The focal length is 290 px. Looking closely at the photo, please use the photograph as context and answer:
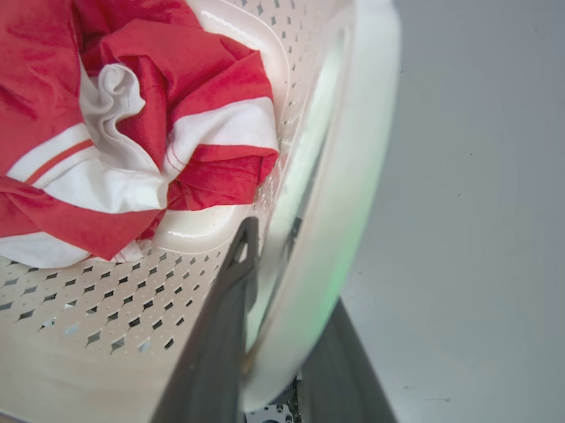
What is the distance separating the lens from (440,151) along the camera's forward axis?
1.337ft

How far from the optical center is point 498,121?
0.405 metres

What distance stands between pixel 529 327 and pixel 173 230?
19.57 inches

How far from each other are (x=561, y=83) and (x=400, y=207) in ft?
0.923

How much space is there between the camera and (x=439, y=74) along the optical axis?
398 mm

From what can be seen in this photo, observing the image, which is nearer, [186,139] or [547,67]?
[186,139]

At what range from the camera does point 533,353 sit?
42.0 cm

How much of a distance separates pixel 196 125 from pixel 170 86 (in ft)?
0.109

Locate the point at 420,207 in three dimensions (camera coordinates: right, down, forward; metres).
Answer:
(0.188, -0.007, 0.406)

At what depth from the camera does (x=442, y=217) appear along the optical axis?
409 millimetres

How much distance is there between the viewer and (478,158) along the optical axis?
40.9 cm

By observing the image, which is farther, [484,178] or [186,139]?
[484,178]

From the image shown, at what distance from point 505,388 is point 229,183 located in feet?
1.603

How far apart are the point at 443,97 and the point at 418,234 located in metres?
0.191

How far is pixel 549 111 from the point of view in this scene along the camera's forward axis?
403 millimetres

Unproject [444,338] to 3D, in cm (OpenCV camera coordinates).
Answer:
(22.1, 17.3, 40.4)

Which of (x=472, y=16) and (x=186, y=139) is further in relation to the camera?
(x=472, y=16)

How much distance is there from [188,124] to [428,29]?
371 millimetres

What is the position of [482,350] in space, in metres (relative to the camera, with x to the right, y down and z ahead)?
(0.280, 0.196, 0.415)

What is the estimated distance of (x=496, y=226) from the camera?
0.410m

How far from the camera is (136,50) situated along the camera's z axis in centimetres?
18.1
